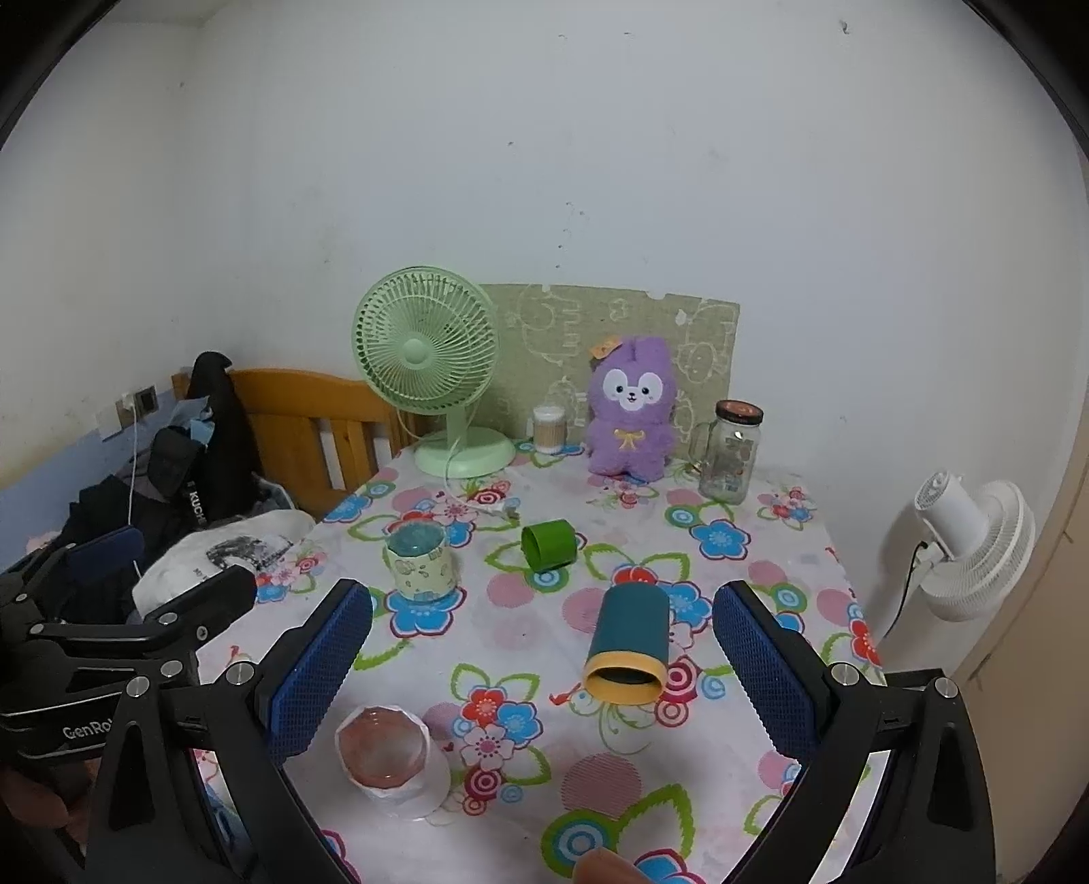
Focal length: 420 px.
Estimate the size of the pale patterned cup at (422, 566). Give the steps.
Physical span ≈ 8.0 cm
Edge pixels: (407, 524), (434, 598)
Span in pixels = √((434 - 407)² + (598 - 524)²) = 79 px
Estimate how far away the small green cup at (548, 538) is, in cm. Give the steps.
Physical span ≈ 5.8 cm
Edge pixels: (543, 521), (558, 570)
Span in pixels = √((558 - 543)² + (570 - 521)²) = 51 px
Distance from the camera = focal length × physical span / span in pixels = 420 × 5.8 / 51 = 47.8 cm
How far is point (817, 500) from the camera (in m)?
0.677
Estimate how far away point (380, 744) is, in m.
0.202
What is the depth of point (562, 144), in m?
0.531
